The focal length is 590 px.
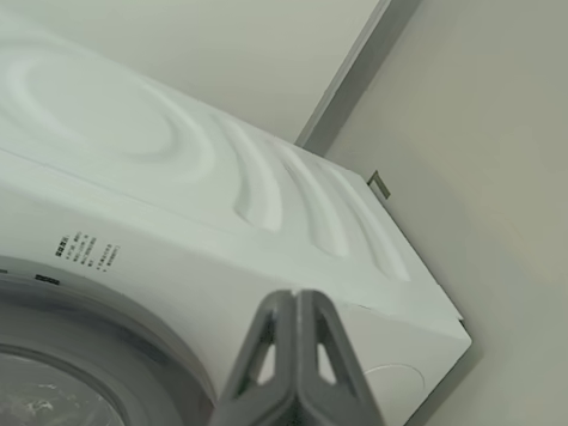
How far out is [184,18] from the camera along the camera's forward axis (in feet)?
3.176

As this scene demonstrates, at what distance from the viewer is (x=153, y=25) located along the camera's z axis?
96.4cm

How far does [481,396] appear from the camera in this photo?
0.608 meters

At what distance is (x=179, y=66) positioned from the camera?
39.17 inches

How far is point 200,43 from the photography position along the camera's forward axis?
98.7 cm

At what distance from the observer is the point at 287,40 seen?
1.011 metres

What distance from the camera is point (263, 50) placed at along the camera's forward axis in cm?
101.1

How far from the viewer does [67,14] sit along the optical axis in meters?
0.934

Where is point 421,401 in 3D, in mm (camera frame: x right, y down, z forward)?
(150, 204, 618)

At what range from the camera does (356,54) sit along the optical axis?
3.425 feet
